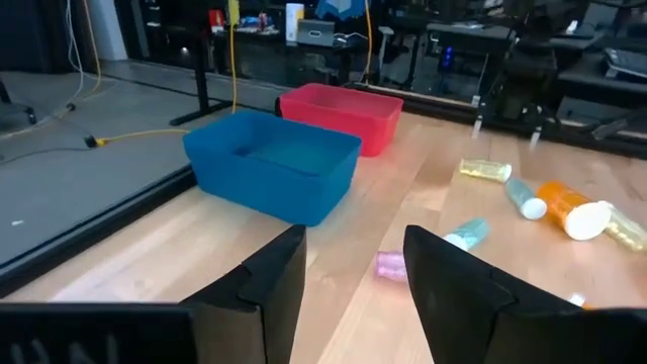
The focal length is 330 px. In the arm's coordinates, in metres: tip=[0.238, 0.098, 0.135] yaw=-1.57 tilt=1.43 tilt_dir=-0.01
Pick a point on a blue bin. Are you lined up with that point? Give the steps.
Blue bin: pixel (273, 167)
Going straight down, the gripper lands: below the picture
Offset right in the picture ≈ -0.057 m
Offset up in the picture ≈ 0.210 m
Picture right, in the arm's axes = (cos(yaw), sin(yaw)) = (cos(-1.57), sin(-1.57)) = (0.001, -1.000)
Picture up, in the arm's axes = (-sin(yaw), cos(yaw)) = (1.000, 0.001)
Move = offset right × picture right + offset up × picture up = -0.057 × (0.001, -1.000) + 0.210 × (1.000, 0.001) = (0.210, 0.057) m
New position = tip + move = (0.238, 0.098) + (0.210, 0.057) = (0.448, 0.155) m
Distance to move = √(0.210² + 0.057²) = 0.218 m
Lined up (within 0.02 m)? 0.218 ≥ 0.02, so no
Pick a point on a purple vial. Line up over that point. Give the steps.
Purple vial: pixel (390, 265)
Going straight down, the gripper lands: below the picture
Offset right in the picture ≈ 0.059 m
Offset up in the picture ≈ 0.137 m
Picture right, in the arm's axes = (cos(yaw), sin(yaw)) = (cos(-1.57), sin(-1.57)) = (0.001, -1.000)
Picture up, in the arm's axes = (-sin(yaw), cos(yaw)) = (1.000, 0.001)
Move = offset right × picture right + offset up × picture up = 0.059 × (0.001, -1.000) + 0.137 × (1.000, 0.001) = (0.137, -0.059) m
New position = tip + move = (0.238, 0.098) + (0.137, -0.059) = (0.375, 0.039) m
Distance to move = √(0.137² + (-0.059)²) = 0.149 m
Lined up to begin with (within 0.02 m)? 0.149 ≥ 0.02, so no
